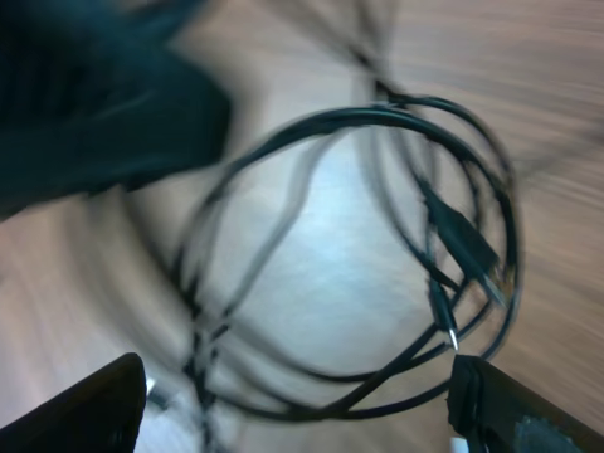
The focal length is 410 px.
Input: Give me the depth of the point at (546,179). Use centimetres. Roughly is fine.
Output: 25 centimetres
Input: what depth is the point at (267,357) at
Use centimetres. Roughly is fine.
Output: 28 centimetres
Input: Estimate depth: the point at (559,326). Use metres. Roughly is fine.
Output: 0.21 metres
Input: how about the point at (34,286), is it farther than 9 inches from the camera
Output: yes
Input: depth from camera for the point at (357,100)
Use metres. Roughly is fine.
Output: 0.34 metres
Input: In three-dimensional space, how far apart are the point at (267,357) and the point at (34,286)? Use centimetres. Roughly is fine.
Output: 31 centimetres
